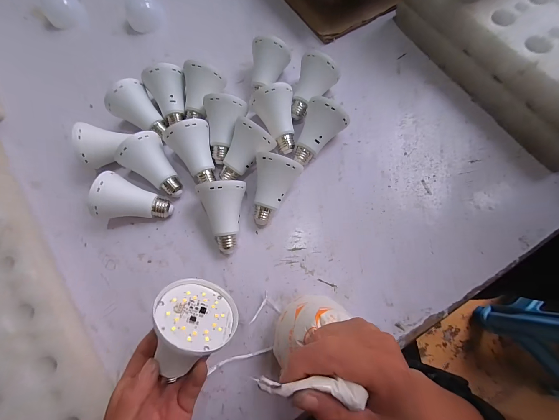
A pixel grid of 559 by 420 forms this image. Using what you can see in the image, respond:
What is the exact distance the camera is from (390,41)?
0.42m

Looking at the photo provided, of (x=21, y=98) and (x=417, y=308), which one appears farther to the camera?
(x=21, y=98)

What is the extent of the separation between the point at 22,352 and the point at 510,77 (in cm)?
69.5

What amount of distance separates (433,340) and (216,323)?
3.481 ft

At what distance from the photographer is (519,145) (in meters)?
0.35

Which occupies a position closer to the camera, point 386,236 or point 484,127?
point 386,236

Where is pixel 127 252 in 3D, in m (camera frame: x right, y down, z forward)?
(-0.211, 0.059, 0.335)

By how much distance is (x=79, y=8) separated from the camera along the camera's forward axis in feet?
1.53

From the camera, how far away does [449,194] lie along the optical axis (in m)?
0.34

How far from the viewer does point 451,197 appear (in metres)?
0.34

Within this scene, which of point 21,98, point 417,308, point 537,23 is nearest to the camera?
point 417,308

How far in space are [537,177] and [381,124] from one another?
0.736 ft

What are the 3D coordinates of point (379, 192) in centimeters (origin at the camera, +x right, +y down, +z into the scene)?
(14.3, -2.5, 34.4)

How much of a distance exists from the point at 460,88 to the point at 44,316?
658 mm

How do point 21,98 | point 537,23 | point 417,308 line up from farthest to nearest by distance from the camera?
1. point 21,98
2. point 537,23
3. point 417,308

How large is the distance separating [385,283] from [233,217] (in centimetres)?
21.1

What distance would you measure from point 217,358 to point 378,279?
21.8 cm

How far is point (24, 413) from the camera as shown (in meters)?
0.25

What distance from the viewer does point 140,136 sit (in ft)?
1.04

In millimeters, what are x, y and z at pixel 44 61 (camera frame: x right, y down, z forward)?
(-422, -266, 433)

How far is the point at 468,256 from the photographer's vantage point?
0.31 meters

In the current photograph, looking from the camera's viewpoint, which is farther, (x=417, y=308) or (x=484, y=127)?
(x=484, y=127)

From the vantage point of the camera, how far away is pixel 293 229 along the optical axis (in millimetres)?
333
